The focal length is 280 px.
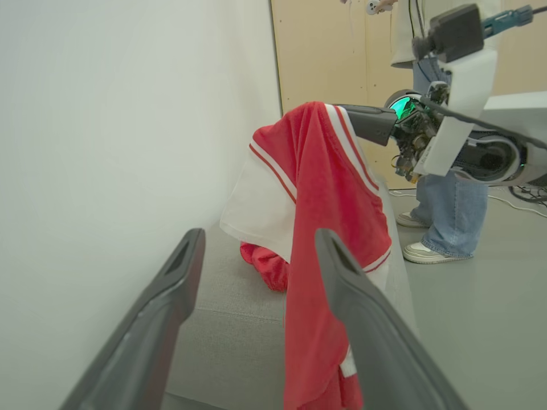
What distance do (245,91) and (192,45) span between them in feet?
1.465

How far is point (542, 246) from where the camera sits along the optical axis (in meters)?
1.192

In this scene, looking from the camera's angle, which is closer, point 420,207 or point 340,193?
point 340,193

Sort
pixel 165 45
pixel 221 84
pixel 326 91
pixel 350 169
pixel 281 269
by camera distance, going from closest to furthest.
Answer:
1. pixel 350 169
2. pixel 281 269
3. pixel 165 45
4. pixel 221 84
5. pixel 326 91

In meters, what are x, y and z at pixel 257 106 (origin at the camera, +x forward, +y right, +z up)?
(1.603, -0.091, 0.567)

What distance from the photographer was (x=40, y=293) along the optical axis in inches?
23.03

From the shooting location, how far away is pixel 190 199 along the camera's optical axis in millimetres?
1066

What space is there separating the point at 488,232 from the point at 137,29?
171.2 cm

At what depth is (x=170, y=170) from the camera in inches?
38.09

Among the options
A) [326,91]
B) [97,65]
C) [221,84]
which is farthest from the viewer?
[326,91]

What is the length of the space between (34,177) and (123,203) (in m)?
0.237

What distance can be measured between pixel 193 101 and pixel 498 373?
51.06 inches

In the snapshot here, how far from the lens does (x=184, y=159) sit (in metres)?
1.041

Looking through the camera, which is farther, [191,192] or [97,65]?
[191,192]

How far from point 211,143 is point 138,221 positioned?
1.652 ft

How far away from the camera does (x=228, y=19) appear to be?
130.9 cm

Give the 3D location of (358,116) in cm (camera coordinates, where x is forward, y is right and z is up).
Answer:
(26.3, 7.9, 8.3)

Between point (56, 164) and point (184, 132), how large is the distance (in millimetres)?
479

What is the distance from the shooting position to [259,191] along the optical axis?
34.4 centimetres

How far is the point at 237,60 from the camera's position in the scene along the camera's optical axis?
4.592 ft

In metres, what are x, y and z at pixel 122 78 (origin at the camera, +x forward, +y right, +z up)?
(0.784, -0.432, 0.365)

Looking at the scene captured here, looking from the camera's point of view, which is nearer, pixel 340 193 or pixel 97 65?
pixel 340 193

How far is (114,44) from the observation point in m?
0.758
